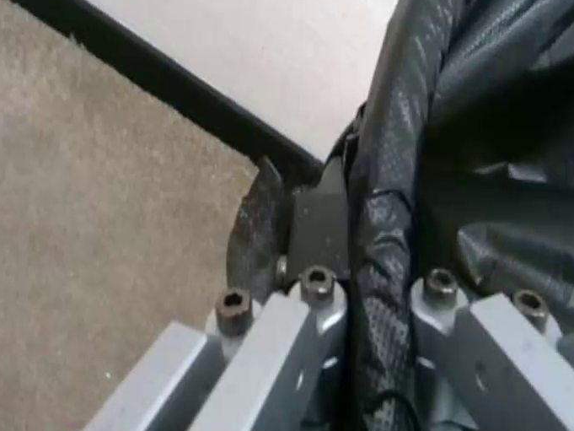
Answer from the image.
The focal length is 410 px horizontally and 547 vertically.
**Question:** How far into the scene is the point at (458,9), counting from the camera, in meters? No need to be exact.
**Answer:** 0.13 m

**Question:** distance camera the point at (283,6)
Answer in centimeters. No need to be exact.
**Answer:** 49 cm

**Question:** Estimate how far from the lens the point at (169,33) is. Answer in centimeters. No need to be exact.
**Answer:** 55 cm

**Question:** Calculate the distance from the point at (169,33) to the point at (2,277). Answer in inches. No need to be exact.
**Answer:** 11 in

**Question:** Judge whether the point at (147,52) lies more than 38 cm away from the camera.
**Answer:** yep

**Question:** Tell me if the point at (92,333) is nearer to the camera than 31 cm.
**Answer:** nope

